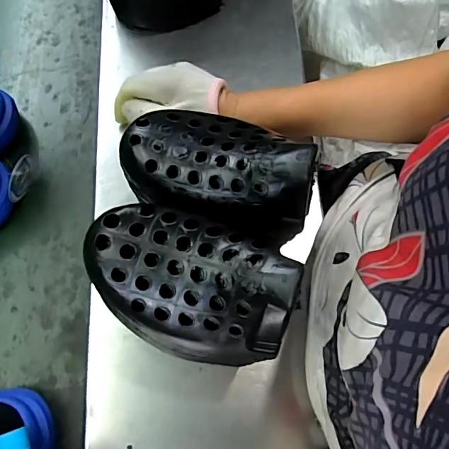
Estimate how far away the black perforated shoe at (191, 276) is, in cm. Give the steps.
Edges: (82, 250), (288, 320)
True size across the line of sight ~ 14.2 cm
Size in the image = sqrt((288 - 82)**2 + (320 - 250)**2) = 218 px
Focal length ~ 410 px
Distance = focal length * true size / size in the image = 410 * 14.2 / 218 = 26.7 cm
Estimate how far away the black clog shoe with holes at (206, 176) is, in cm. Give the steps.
Edges: (119, 141), (310, 197)
True size across the line of sight ~ 14.2 cm
Size in the image = sqrt((310 - 119)**2 + (197 - 141)**2) = 199 px
Distance = focal length * true size / size in the image = 410 * 14.2 / 199 = 29.3 cm
